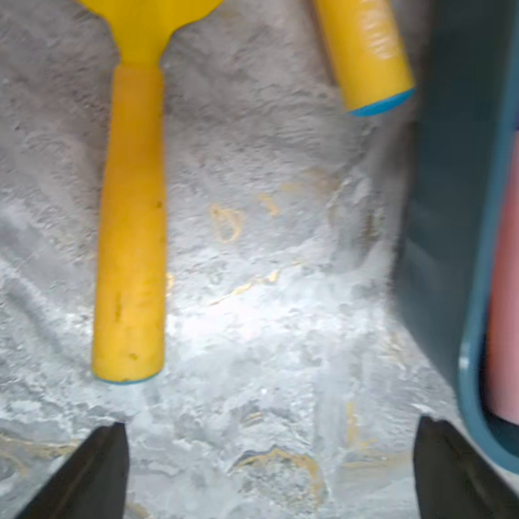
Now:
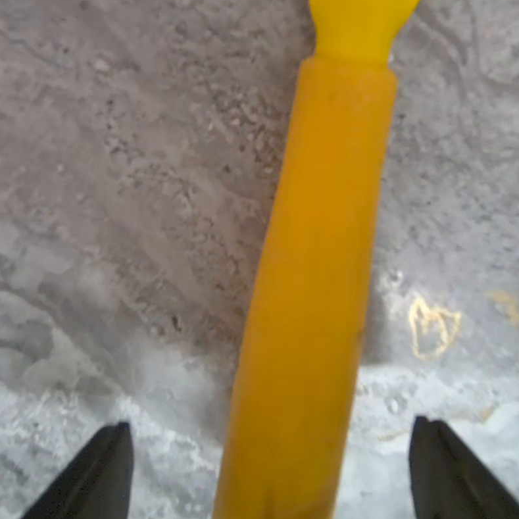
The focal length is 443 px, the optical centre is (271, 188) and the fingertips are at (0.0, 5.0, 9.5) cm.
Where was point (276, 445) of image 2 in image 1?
[118, 266]
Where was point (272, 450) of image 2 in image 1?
[116, 269]
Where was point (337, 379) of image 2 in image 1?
[149, 224]
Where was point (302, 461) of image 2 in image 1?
[134, 272]
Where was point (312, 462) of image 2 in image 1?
[140, 273]
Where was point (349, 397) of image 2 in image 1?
[162, 241]
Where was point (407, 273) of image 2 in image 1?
[203, 188]
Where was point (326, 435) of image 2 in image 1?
[145, 260]
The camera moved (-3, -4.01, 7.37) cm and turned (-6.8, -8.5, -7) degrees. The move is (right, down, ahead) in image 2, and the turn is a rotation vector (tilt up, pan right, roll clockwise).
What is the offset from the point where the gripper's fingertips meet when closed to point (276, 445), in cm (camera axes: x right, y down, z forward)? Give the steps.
Same point in image 1: (118, 266)
Lens distortion: small
With the camera's turn undone = (118, 266) rotated by (6.8, 8.5, 7) degrees = (185, 196)
Disparity in y = 196 - 445 = -249 px
Pixels from centre = 196 - 188 = 8 px
Depth = (focal length * move down - pixels from centre * move ahead) / disparity = (443 * (-4.01) - 8 * 7.37) / (-249) = (-1776.43 - 58.96) / (-249) = -1835.39 / (-249) = 7.4 cm
Right of the camera ~ 0.1 cm
Down from the camera ~ 4.0 cm
Offset = (right, down, depth) - fingertips = (0.1, 4.0, 7.4) - (0.0, 5.0, 9.5) = (0.1, -1.0, -2.1) cm
Would closing now pinch that exact spot? no
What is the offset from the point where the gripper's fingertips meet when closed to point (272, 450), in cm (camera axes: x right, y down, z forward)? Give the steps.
Same point in image 1: (116, 269)
Lens distortion: small
With the camera's turn undone = (116, 269) rotated by (6.8, 8.5, 7) degrees = (183, 199)
Disparity in y = 199 - 450 = -251 px
Pixels from centre = 199 - 188 = 11 px
Depth = (focal length * move down - pixels from centre * move ahead) / disparity = (443 * (-4.01) - 11 * 7.37) / (-251) = (-1776.43 - 81.07) / (-251) = -1857.5 / (-251) = 7.4 cm
Right of the camera ~ 0.0 cm
Down from the camera ~ 4.1 cm
Offset = (right, down, depth) - fingertips = (0.0, 4.1, 7.4) - (0.0, 5.0, 9.5) = (0.0, -0.9, -2.1) cm
Would closing now pinch that exact spot? maybe
